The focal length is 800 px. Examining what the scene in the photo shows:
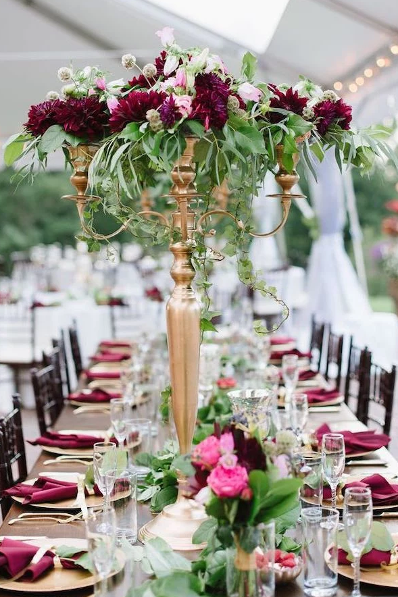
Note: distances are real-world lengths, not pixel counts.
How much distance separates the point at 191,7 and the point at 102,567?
20.0ft

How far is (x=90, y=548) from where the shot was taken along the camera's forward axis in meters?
1.35

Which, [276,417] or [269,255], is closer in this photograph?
[276,417]

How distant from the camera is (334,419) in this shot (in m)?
2.99

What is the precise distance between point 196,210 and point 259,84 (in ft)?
1.14

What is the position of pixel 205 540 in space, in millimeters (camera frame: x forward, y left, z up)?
(1566, -13, -471)

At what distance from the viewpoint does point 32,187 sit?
16615 mm

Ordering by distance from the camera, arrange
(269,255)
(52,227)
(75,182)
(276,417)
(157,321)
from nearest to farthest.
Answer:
(75,182) → (276,417) → (157,321) → (269,255) → (52,227)

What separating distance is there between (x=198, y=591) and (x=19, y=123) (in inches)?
319

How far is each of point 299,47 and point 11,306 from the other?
122 inches

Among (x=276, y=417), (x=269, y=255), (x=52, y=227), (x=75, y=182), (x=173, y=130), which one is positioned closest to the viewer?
(x=173, y=130)

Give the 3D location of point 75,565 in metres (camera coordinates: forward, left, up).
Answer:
(1.65, 0.25, -0.55)

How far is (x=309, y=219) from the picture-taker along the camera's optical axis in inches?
312

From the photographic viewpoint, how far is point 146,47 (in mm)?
8043

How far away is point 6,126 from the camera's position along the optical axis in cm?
879

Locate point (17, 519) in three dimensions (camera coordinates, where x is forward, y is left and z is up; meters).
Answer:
(1.99, 0.45, -0.55)

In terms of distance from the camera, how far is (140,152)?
185cm

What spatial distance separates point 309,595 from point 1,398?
541 cm

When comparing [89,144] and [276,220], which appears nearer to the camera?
[89,144]

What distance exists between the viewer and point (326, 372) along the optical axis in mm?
4233

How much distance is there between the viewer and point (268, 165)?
1.94m

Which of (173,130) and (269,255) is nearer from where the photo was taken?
(173,130)

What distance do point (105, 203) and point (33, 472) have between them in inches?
34.3
